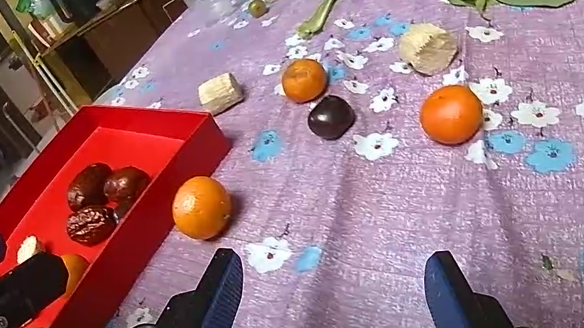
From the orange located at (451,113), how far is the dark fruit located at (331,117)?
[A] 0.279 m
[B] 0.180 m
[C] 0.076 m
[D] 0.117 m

[C] 0.076 m

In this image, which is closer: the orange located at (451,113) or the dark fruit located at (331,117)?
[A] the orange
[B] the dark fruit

[A] the orange

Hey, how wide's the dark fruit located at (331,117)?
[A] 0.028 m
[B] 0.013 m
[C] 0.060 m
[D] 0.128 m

[A] 0.028 m

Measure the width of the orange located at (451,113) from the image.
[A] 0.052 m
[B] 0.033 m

[B] 0.033 m

